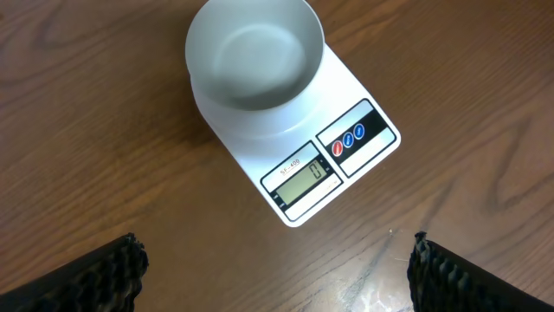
**Question:** Next, the distance between the surface at column 28, row 46 and the surface at column 44, row 221. Use cm.
**Answer:** 21.4 centimeters

**Question:** For the log: distance between the surface at column 279, row 238 and the surface at column 485, row 155? Use cm.
**Answer:** 23.7 centimeters

**Question:** Give the depth of the surface at column 52, row 292 relative to the camera. Use cm.
**Answer:** 6.0 centimeters

